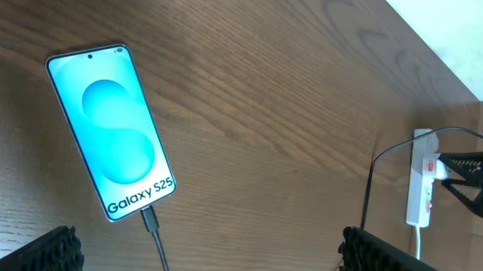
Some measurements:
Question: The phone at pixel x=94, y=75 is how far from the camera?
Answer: 23.4 cm

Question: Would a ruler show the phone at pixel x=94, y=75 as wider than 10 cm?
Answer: no

